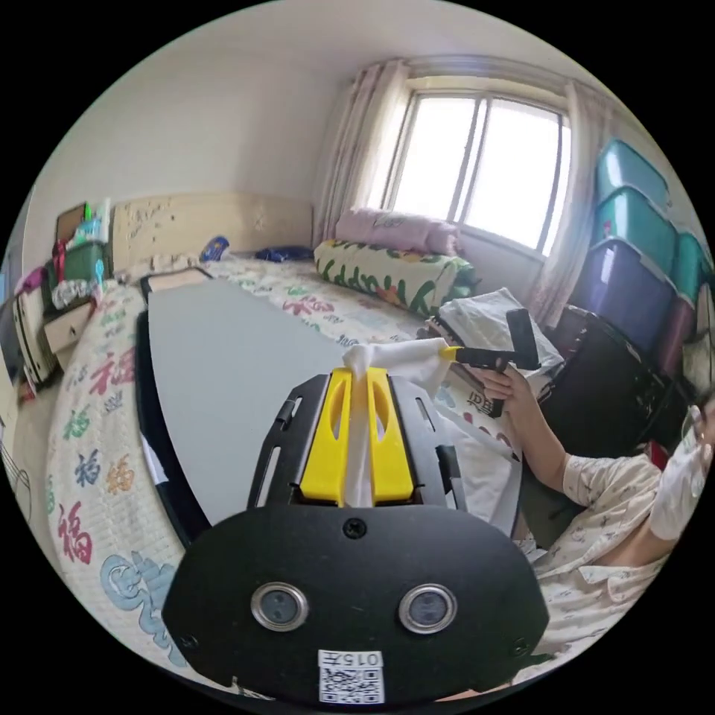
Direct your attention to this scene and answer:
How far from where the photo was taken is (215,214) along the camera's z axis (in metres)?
1.35

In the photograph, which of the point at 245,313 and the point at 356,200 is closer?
the point at 245,313

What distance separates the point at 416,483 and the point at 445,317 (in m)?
0.69

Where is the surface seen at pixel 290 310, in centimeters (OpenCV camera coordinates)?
(-27.8, -21.7, 78.8)

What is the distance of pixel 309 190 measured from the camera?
190.1 centimetres

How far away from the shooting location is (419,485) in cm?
6.2

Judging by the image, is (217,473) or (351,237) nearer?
(217,473)

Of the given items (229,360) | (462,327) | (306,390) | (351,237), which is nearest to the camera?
(306,390)

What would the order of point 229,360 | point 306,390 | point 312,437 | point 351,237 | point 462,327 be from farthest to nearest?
point 351,237
point 462,327
point 229,360
point 306,390
point 312,437

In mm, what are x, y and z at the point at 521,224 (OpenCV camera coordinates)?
(1226, -1070, 1092)

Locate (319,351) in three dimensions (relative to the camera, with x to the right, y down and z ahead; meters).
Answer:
(-0.116, -0.037, 0.575)

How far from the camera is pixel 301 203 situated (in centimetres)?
192.7

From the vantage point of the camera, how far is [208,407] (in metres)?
0.34

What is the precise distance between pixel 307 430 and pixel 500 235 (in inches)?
69.37

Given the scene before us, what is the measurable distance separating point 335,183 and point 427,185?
35.34 inches

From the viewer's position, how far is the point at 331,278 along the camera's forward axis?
1341mm

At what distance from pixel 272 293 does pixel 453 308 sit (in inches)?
32.56

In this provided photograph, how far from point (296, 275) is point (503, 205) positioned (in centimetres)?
172.2

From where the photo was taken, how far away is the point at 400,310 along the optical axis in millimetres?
1088

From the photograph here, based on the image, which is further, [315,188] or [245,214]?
[315,188]

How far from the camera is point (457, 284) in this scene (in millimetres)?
983

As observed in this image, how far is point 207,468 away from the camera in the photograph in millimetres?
245

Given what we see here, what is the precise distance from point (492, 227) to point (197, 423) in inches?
80.66
